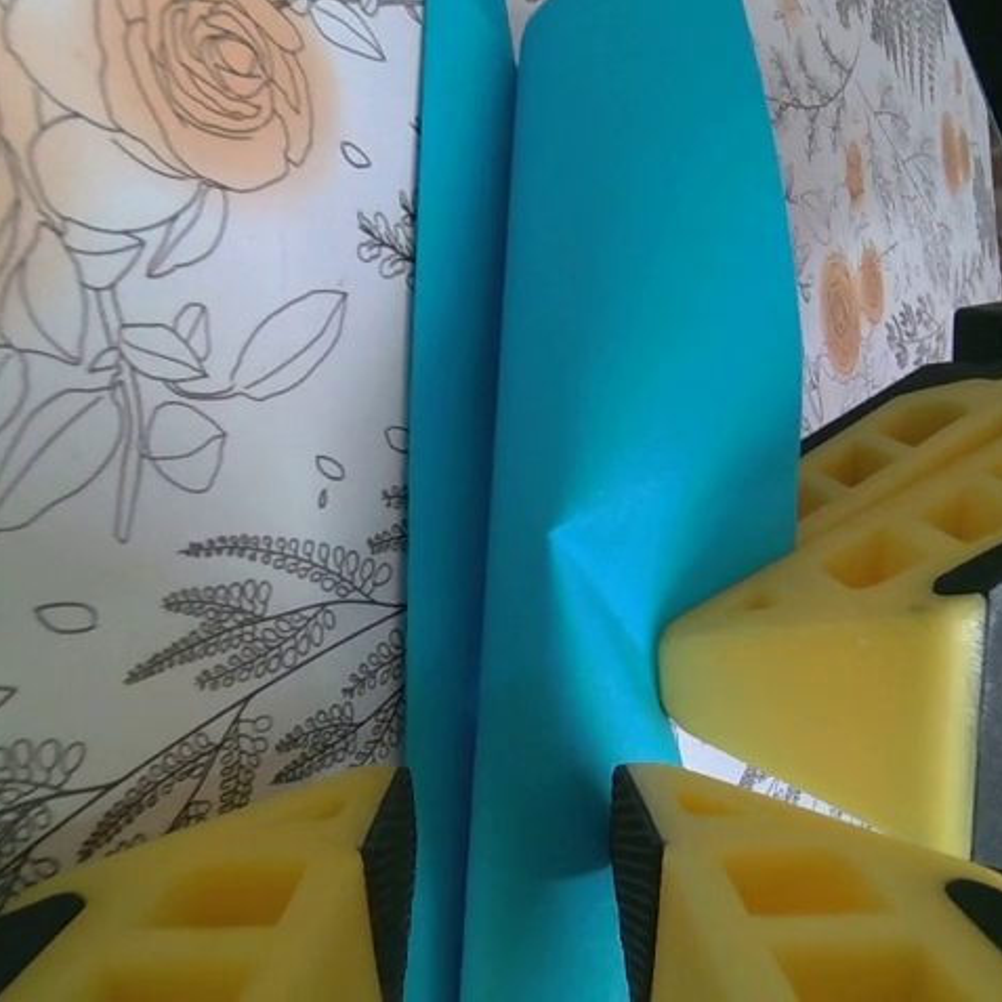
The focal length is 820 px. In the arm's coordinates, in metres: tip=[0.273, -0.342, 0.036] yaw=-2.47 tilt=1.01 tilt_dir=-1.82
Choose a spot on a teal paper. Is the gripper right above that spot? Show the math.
Teal paper: pixel (648, 419)
Where the gripper would land: (389, 772)
Error right in the image ≈ 0.014 m
Error up in the image ≈ 0.045 m
Image right, in the arm's axes = (cos(yaw), sin(yaw)) = (cos(-2.47), sin(-2.47)) = (-0.783, -0.622)
Image up, in the arm's axes = (-sin(yaw), cos(yaw)) = (0.622, -0.783)
Move = error right · image right + error up · image up = 0.014 · (-0.783, -0.622) + 0.045 · (0.622, -0.783) = (0.017, -0.044) m
New position = tip + move = (0.273, -0.342) + (0.017, -0.044) = (0.290, -0.386) m
Length of the move = √(0.017² + (-0.044)²) = 0.047 m
Lined up (within 0.02 m)? 0.047 ≥ 0.02, so no
